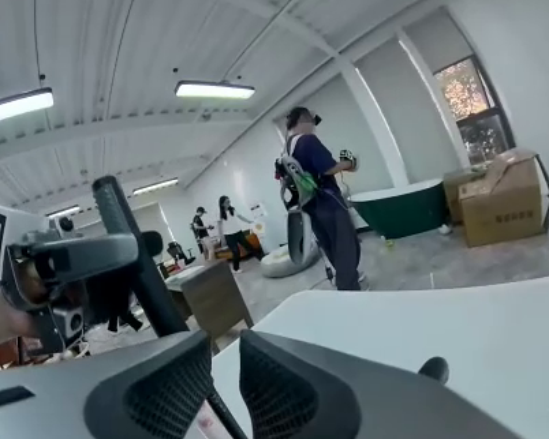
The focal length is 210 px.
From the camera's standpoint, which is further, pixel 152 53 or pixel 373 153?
pixel 373 153

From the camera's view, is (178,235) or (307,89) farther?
(178,235)

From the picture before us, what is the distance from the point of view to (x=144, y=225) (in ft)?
12.765

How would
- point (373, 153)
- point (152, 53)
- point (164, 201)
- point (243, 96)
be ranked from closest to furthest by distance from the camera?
point (152, 53) → point (243, 96) → point (373, 153) → point (164, 201)

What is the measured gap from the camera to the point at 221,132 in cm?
397.7

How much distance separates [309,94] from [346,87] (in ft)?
1.996

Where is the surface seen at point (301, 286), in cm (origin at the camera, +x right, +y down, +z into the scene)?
(31.8, 76.4, 232.2)

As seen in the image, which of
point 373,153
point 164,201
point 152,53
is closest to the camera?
point 152,53

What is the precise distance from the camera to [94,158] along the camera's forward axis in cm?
237.6

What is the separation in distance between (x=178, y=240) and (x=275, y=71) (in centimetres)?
373.6

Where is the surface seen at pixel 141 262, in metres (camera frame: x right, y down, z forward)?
(-0.112, 0.036, 0.150)

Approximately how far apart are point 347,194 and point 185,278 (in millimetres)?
2844

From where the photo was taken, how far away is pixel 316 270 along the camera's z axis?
2597mm

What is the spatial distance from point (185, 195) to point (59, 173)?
264.7 cm

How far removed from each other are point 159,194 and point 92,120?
2.498 m

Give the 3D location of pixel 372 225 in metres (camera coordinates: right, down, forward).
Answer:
(1.291, 0.071, 2.711)

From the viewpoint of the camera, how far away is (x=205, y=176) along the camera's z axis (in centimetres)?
500.6

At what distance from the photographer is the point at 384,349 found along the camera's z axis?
0.631 metres

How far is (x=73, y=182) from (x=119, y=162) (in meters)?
0.903

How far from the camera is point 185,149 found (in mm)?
3831

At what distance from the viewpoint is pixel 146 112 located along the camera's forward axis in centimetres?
222.1

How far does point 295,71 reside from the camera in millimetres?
2932

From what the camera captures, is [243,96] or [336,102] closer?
[243,96]
